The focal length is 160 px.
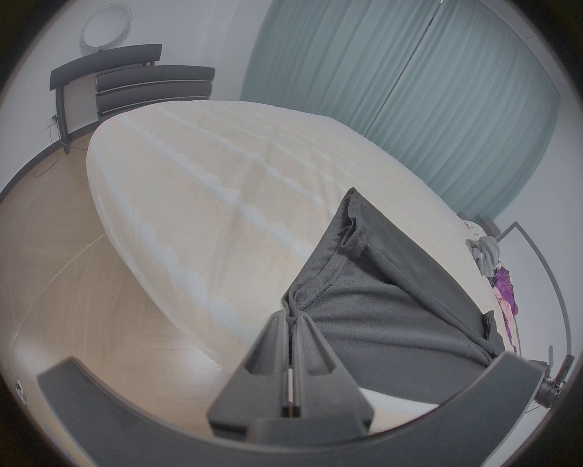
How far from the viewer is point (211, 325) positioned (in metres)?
0.077

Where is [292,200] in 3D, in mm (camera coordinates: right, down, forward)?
(1, -36, 168)

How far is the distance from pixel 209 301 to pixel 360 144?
32.23 inches

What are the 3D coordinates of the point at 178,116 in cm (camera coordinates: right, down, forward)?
(-21.2, -22.1, 21.4)

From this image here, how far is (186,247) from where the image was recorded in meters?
0.095

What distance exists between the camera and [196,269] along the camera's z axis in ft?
0.294

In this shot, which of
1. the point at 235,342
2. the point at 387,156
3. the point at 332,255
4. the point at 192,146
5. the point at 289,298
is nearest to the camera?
the point at 235,342

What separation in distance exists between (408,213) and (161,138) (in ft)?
1.534

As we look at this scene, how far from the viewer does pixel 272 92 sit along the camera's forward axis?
143.3 cm

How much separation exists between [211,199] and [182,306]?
3.47 inches

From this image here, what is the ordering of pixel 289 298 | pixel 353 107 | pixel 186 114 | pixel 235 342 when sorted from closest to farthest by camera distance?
pixel 235 342 < pixel 289 298 < pixel 186 114 < pixel 353 107

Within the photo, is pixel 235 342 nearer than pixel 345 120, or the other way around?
pixel 235 342

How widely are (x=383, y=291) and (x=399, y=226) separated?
162mm

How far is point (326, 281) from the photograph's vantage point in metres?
0.115

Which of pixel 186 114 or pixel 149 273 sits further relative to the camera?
pixel 186 114

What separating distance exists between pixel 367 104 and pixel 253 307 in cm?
169.5

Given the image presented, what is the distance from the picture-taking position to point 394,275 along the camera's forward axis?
0.144 metres

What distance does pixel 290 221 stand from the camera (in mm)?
146

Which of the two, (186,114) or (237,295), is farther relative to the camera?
(186,114)

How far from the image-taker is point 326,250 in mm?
134

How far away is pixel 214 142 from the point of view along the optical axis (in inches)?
7.44

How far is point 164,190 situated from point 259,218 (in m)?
0.091

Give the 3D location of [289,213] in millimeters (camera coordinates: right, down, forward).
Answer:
(-2, -19, 152)
